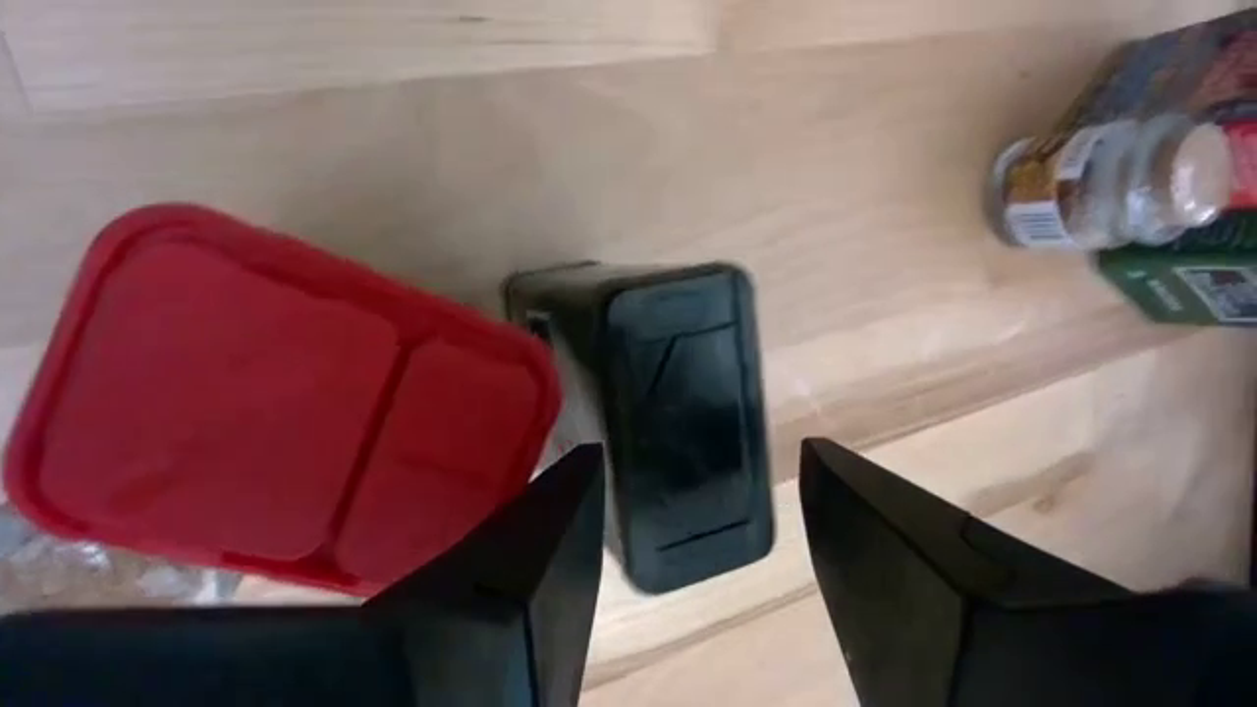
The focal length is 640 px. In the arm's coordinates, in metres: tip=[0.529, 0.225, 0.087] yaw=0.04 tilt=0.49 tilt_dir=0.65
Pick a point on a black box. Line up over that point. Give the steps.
Black box: pixel (676, 425)
Where the gripper would land: (692, 460)
Gap right in the picture ≈ -0.003 m
Gap up in the picture ≈ 0.006 m
Picture right, in the arm's axes = (cos(yaw), sin(yaw)) = (cos(0.04), sin(0.04)) = (0.999, 0.040)
Picture up, in the arm's axes = (-sin(yaw), cos(yaw)) = (-0.040, 0.999)
Move = gap right * picture right + gap up * picture up = -0.003 * (0.999, 0.040) + 0.006 * (-0.040, 0.999) = (-0.003, 0.006) m
Target = tip + move = (0.529, 0.225) + (-0.003, 0.006) = (0.526, 0.231) m
Length of the move = sqrt((-0.003)^2 + 0.006^2) = 0.007 m
Already lined up (within 0.02 m)? 0.007 < 0.02, so yes
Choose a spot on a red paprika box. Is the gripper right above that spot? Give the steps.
Red paprika box: pixel (275, 401)
Where the gripper would land: (692, 460)
Gap right in the picture ≈ -0.063 m
Gap up in the picture ≈ 0.014 m
Picture right, in the arm's axes = (cos(yaw), sin(yaw)) = (cos(0.04), sin(0.04)) = (0.999, 0.040)
Picture up, in the arm's axes = (-sin(yaw), cos(yaw)) = (-0.040, 0.999)
Move = gap right * picture right + gap up * picture up = -0.063 * (0.999, 0.040) + 0.014 * (-0.040, 0.999) = (-0.063, 0.011) m
Target = tip + move = (0.529, 0.225) + (-0.063, 0.011) = (0.466, 0.236) m
Length of the move = sqrt((-0.063)^2 + 0.011^2) = 0.064 m
Lined up (within 0.02 m)? 0.064 >= 0.02, so no
